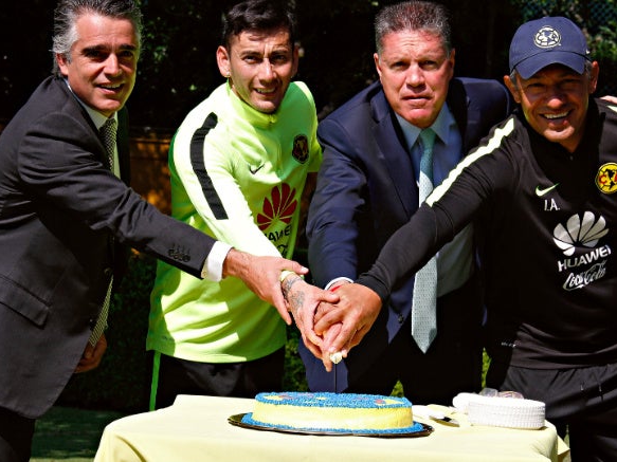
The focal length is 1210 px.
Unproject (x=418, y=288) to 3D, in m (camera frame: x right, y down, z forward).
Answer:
(0.40, 0.21, 4.38)

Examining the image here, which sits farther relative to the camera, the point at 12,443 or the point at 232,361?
the point at 232,361

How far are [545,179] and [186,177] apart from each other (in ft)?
4.31

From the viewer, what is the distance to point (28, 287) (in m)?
3.86

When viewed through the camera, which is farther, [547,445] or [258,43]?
[258,43]

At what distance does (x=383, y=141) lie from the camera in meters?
4.46

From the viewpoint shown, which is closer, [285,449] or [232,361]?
[285,449]

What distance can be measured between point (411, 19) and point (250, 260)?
3.88ft

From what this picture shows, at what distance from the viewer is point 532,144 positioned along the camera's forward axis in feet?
13.6

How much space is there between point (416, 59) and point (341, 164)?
0.47 meters

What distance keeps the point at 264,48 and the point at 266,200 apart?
0.59m

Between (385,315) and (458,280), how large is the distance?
0.30 meters

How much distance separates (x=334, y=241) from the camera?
4.25m

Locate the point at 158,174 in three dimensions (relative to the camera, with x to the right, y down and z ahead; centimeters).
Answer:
(-162, -61, 1312)

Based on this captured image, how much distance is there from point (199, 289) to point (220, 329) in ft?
0.57

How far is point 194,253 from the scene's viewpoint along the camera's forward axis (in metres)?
3.86

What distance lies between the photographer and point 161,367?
4758 millimetres

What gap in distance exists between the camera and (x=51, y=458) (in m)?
7.66

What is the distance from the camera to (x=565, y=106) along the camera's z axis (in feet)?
13.3

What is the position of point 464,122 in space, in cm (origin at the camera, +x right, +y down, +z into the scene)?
(59, -41, 458)

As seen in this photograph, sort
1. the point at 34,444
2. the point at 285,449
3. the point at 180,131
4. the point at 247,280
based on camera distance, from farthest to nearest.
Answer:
the point at 34,444, the point at 180,131, the point at 247,280, the point at 285,449

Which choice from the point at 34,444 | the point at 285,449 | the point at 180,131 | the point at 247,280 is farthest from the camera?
the point at 34,444

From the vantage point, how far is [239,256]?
387 centimetres
